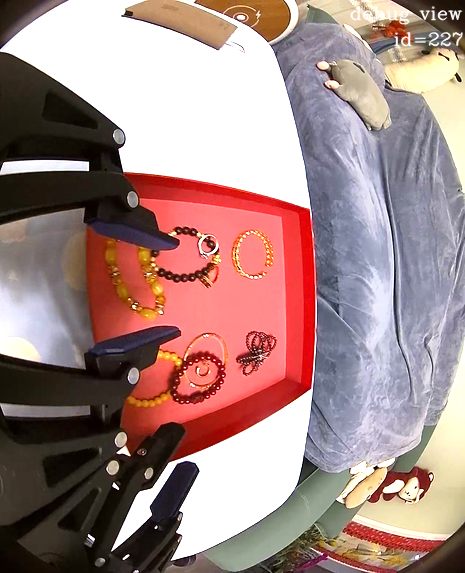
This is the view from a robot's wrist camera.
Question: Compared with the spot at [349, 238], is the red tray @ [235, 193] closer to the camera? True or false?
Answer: True

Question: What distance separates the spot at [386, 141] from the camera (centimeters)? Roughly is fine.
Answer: 77 cm

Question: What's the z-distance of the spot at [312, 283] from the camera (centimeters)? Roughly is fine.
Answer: 26 cm

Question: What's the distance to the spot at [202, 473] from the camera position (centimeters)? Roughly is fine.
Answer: 22 cm

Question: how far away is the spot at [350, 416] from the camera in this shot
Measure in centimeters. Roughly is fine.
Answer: 70 cm

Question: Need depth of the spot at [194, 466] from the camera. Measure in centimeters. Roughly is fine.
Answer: 12 cm

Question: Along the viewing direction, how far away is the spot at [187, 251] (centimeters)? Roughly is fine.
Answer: 21 cm

